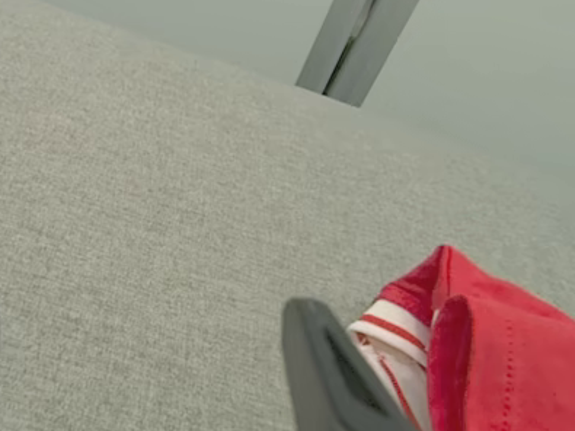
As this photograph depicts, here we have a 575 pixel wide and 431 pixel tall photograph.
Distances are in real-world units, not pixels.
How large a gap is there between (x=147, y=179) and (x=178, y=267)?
0.05 metres

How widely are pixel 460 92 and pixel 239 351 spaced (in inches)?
25.22

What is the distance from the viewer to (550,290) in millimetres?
356

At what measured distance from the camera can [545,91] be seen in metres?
0.83

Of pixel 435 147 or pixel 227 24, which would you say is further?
pixel 227 24

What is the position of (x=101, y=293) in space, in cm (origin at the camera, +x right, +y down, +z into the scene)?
(-6.1, 2.6, 23.0)

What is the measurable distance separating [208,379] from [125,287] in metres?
0.04

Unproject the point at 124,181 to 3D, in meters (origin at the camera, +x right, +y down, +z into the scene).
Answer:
(-0.065, -0.014, 0.287)

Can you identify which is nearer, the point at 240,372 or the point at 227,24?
the point at 240,372

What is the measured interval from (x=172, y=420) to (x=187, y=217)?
10.0 cm

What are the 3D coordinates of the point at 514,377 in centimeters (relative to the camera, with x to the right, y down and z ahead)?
(6.6, 4.9, 22.8)

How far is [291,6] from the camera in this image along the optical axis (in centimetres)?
75.1

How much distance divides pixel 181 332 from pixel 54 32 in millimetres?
238

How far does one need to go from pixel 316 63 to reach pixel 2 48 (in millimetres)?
479

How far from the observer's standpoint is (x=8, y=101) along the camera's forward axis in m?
0.30

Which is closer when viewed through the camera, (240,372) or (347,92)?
(240,372)

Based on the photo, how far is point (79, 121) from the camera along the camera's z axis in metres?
0.31

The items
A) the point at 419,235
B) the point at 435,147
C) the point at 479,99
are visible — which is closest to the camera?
the point at 419,235

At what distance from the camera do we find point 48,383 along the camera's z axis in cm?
19.4

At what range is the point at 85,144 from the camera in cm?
29.7

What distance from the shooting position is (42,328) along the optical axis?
208 mm

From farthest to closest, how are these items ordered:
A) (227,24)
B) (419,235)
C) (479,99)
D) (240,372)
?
(479,99) > (227,24) > (419,235) > (240,372)

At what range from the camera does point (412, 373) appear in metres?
0.26
